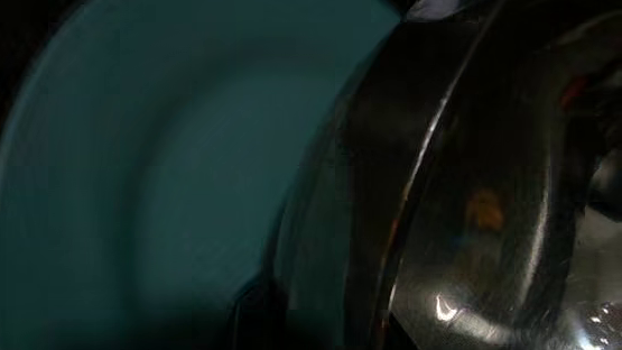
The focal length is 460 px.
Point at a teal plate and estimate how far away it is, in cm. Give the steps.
Position in the image: (169, 108)
Edges: (1, 143), (259, 262)
Apparent span = √((259 − 1)² + (262 − 143)²) = 284 px
True span ≈ 6.9 cm
Depth = focal length × true span ÷ apparent span = 460 × 6.9 ÷ 284 = 11.2 cm
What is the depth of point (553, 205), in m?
0.160
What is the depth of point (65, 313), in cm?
9.5
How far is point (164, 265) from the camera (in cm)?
11.4
